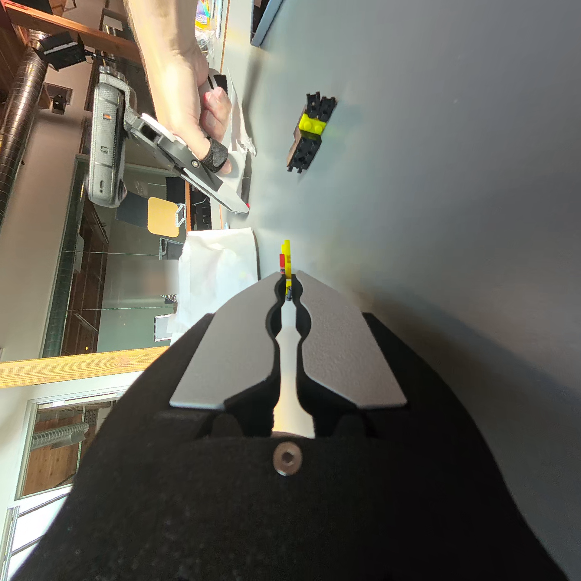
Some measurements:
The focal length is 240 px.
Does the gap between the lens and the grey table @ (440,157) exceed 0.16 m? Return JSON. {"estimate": false}
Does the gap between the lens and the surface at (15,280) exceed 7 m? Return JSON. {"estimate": false}
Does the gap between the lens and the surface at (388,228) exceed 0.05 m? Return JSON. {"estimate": true}
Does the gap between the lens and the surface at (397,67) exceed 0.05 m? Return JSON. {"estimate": true}
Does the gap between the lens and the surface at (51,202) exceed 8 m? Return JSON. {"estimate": false}
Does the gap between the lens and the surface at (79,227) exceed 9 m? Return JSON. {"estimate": false}
